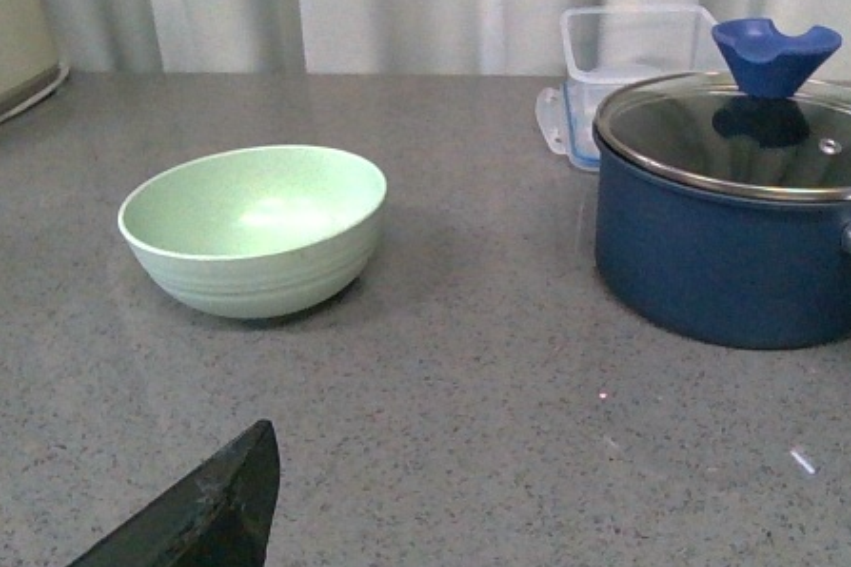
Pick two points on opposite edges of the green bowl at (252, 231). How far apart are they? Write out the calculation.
True span ≈ 11.5 cm
Opposite edges: (128, 245), (377, 222)
Apparent span = √((377 - 128)² + (245 - 222)²) = 250 px
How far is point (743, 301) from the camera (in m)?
0.356
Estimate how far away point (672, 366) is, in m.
0.362
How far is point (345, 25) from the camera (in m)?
0.753
